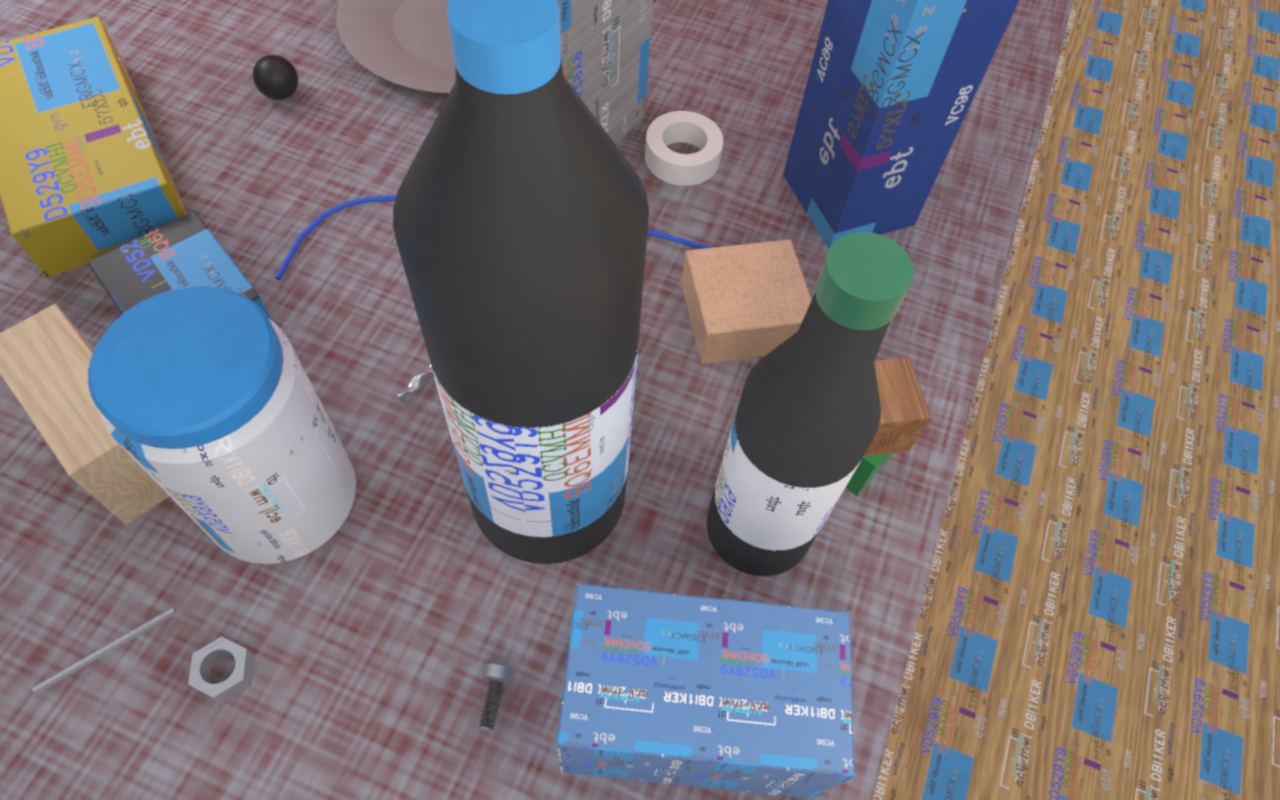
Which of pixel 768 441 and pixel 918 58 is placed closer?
pixel 768 441

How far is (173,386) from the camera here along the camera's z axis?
0.37 meters

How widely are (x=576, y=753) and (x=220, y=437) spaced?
19.9cm

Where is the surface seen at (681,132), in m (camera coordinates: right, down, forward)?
(0.030, -0.193, 0.648)

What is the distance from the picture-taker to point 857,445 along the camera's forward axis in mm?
371

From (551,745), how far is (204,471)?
0.682 ft

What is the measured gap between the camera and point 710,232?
613mm

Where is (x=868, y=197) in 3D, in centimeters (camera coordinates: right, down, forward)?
(14.7, -13.0, 57.4)

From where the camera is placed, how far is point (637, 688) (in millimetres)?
381

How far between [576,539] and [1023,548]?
1103mm

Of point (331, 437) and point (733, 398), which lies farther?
point (733, 398)

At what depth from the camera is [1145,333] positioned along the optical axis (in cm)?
158.6

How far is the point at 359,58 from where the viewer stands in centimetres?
66.3

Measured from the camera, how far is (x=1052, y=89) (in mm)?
1903

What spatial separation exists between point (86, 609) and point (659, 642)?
0.996ft

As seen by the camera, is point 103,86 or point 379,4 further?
point 379,4

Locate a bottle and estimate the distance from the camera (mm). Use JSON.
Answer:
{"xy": [527, 284], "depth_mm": 283}

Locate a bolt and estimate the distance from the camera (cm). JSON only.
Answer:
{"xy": [494, 692], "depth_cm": 44.2}

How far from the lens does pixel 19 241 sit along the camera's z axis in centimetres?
53.7
